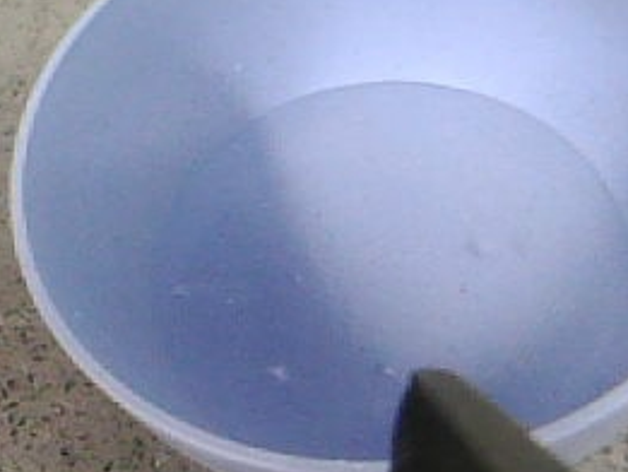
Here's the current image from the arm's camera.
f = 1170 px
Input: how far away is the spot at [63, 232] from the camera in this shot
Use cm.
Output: About 25.9cm from the camera.
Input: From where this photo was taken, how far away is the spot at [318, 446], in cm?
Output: Around 27.3cm.
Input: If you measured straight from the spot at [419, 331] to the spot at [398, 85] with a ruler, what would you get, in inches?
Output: About 2.7in apart.
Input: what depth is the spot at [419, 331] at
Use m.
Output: The camera is 0.287m from the spot at [419, 331].
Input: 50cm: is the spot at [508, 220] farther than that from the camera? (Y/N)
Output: N.
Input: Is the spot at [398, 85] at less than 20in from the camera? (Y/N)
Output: Y.
